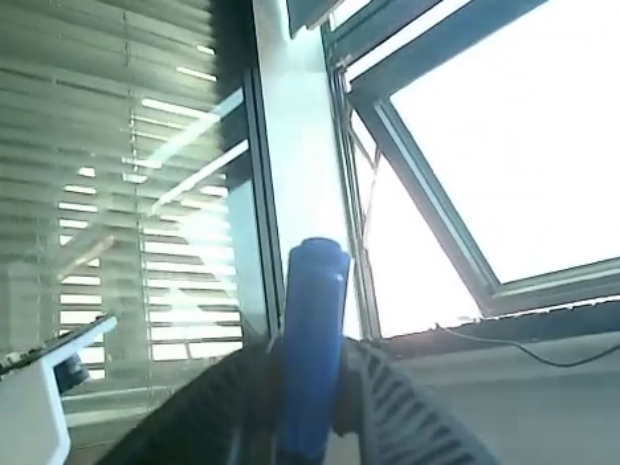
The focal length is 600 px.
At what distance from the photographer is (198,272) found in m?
0.828

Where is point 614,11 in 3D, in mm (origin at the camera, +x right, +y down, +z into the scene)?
(331, -241, 637)

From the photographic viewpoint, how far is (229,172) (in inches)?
33.68

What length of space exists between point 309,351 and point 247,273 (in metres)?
0.748

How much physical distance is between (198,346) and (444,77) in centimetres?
50.5

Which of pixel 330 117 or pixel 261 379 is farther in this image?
pixel 330 117

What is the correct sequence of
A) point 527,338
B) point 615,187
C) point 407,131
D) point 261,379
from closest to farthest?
point 261,379
point 527,338
point 615,187
point 407,131

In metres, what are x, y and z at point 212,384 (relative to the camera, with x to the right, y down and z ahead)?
(-0.018, 0.028, 0.109)

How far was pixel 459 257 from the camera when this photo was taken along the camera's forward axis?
869 mm

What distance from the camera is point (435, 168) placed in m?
0.898

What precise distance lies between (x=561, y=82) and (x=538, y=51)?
48 millimetres

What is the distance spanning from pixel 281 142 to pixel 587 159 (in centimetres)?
40.7

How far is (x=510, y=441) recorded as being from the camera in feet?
1.824

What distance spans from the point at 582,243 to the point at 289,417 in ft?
2.482

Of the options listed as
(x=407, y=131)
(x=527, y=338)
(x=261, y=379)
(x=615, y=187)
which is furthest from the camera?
(x=407, y=131)

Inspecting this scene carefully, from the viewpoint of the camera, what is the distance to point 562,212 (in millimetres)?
780

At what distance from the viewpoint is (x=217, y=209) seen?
0.846m

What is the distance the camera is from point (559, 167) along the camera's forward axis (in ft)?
2.491

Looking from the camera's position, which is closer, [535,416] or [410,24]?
[535,416]

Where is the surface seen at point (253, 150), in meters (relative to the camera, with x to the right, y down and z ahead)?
(-0.080, -0.118, 0.863)

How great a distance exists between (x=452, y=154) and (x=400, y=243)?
15.8 centimetres

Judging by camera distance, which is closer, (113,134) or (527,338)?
(527,338)

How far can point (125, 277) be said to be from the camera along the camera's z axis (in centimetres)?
77.6
